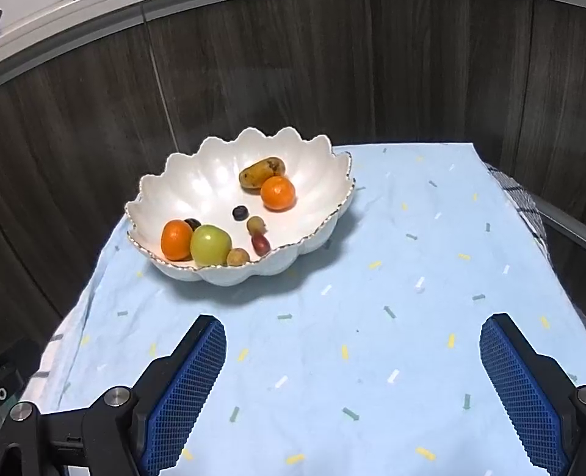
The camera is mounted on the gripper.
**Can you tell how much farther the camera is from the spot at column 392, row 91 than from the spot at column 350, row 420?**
Looks like 17.5 in.

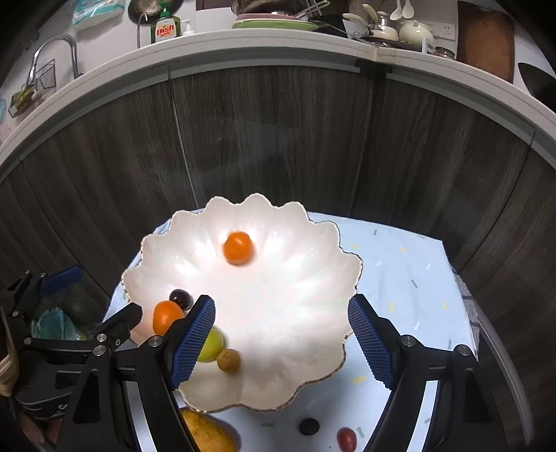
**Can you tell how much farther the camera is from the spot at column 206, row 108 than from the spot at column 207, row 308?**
Looks like 8.4 in.

